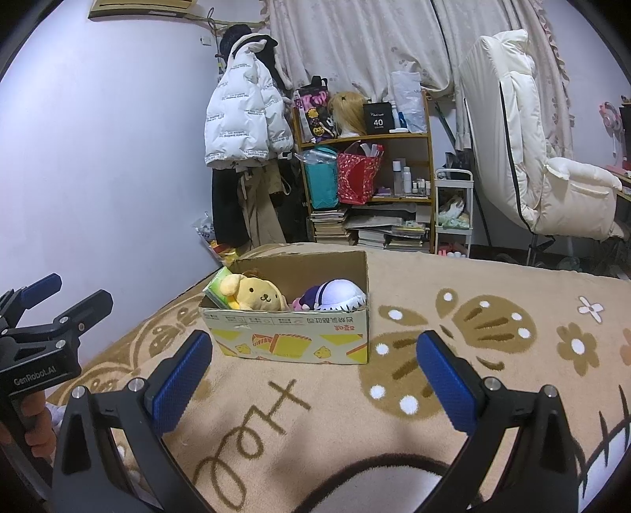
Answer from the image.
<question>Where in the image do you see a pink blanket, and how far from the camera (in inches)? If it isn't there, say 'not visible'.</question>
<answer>not visible</answer>
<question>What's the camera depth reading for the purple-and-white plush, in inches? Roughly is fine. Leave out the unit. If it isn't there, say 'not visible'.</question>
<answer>13</answer>
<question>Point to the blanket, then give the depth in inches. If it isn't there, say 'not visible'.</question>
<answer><492, 336>, 12 in</answer>
